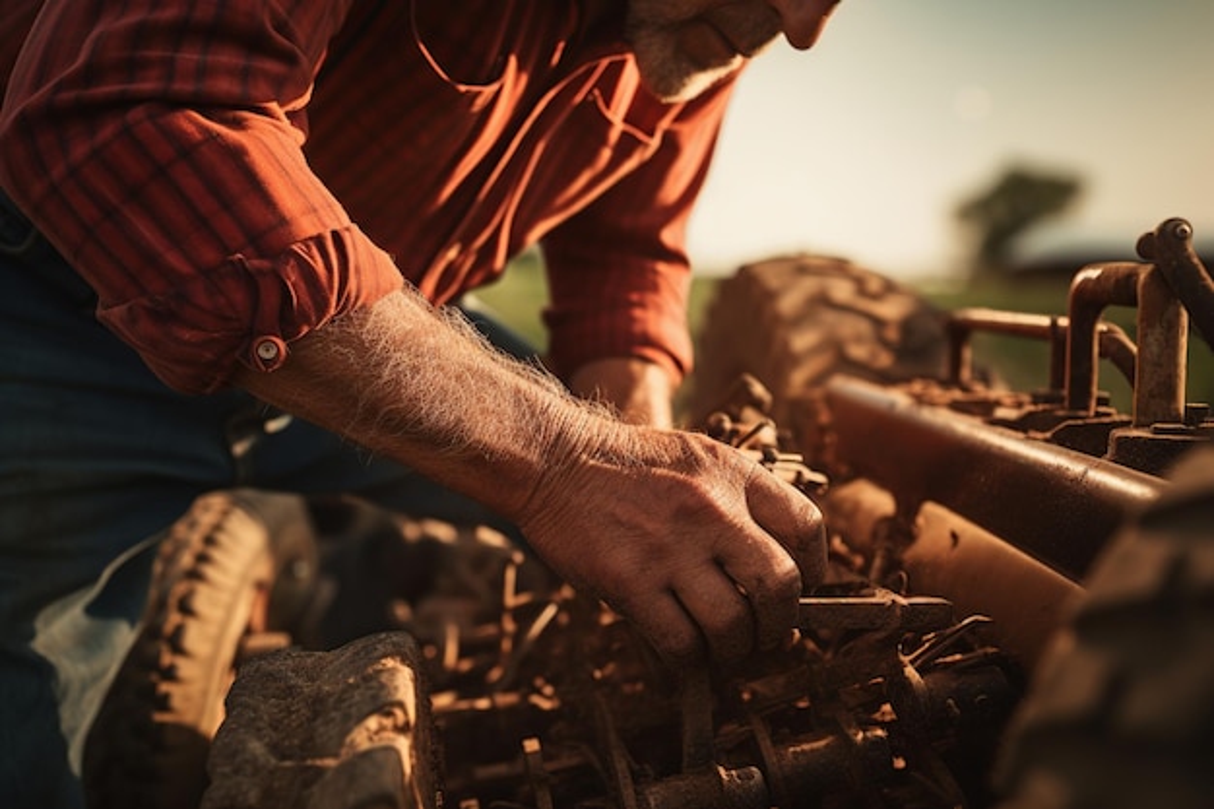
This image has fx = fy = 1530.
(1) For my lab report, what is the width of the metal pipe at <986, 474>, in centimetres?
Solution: Approx. 4.8 cm
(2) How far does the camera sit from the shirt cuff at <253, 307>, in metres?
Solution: Approx. 0.728 m
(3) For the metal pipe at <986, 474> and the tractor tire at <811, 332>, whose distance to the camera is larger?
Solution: The tractor tire
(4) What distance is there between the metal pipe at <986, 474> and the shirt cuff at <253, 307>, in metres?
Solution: Approx. 0.388 m
